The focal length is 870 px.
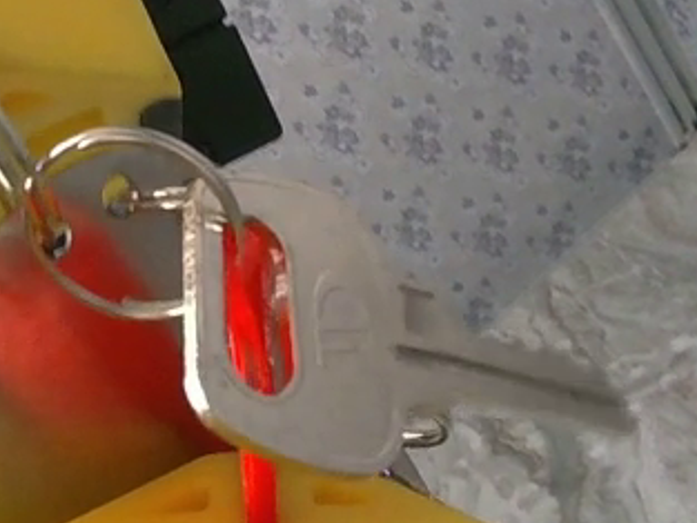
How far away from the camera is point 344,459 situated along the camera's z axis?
0.071m

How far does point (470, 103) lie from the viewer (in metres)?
0.831

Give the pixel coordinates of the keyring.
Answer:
[105,143]

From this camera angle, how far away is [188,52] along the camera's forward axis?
156mm

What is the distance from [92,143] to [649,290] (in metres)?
0.729

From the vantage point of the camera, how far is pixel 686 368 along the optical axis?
0.688 m

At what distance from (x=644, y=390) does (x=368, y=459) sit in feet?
2.179

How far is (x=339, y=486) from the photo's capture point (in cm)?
8.5

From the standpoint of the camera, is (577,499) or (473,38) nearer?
(577,499)

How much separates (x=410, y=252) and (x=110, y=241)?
2.537 feet

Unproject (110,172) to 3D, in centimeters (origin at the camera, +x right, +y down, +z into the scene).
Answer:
(-2.5, -0.9, 8.9)

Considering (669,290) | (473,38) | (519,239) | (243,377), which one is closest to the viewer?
(243,377)

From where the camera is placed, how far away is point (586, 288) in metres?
0.808

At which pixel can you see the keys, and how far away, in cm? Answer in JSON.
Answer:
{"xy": [306, 357], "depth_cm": 7.2}

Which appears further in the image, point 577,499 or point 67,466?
point 577,499

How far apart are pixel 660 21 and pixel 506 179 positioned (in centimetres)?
20.9

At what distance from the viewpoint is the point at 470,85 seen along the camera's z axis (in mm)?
824

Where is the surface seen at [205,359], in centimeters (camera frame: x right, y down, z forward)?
(-1.1, 0.7, 6.6)

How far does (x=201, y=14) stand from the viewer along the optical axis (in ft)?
0.521
